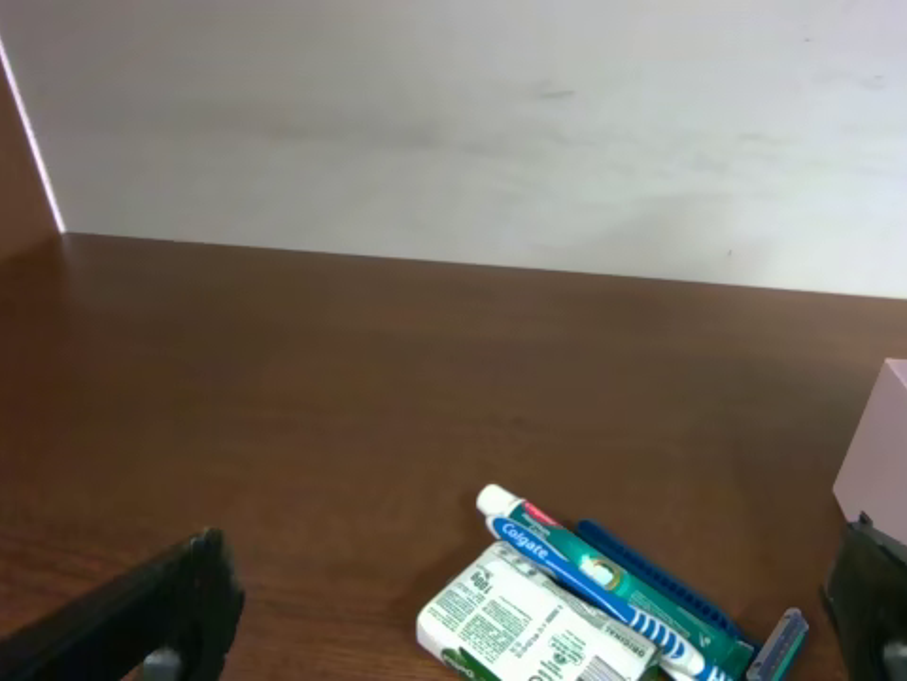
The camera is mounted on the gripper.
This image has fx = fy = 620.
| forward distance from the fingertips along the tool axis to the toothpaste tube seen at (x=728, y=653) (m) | 0.104 |
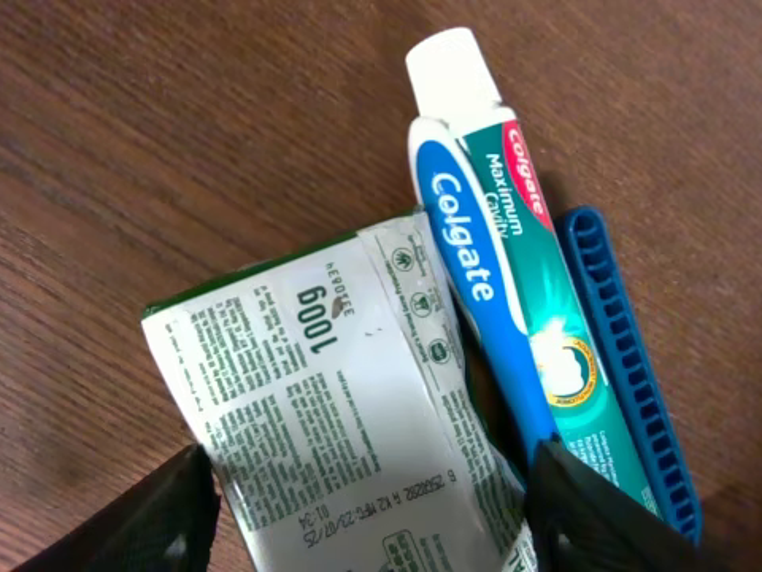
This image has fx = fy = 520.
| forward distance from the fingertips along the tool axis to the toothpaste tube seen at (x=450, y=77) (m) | 0.048 |
